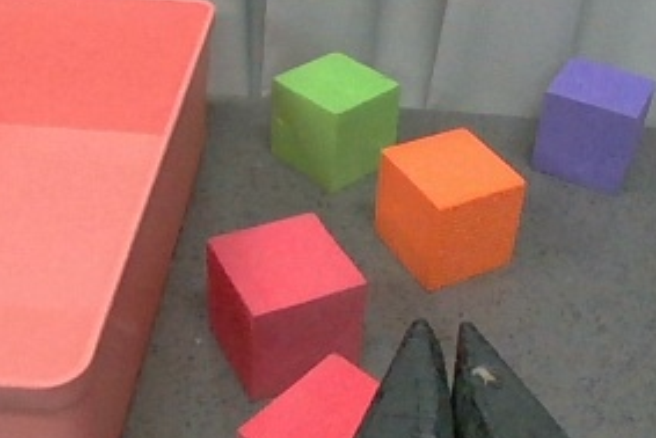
Q: Suppose the picture is spun 180°: on which side of the block located at (x=450, y=198) does the purple cube located at (x=594, y=105) land, left or right?
A: left
Q: If you index the photo as a matrix with rows counted from the top, does the block located at (x=450, y=198) sit in a later row than the purple cube located at (x=594, y=105)?
A: yes
Q: Printing this photo line by line beginning at the top, would the purple cube located at (x=594, y=105) start printing earlier than the block located at (x=450, y=198)?
A: yes
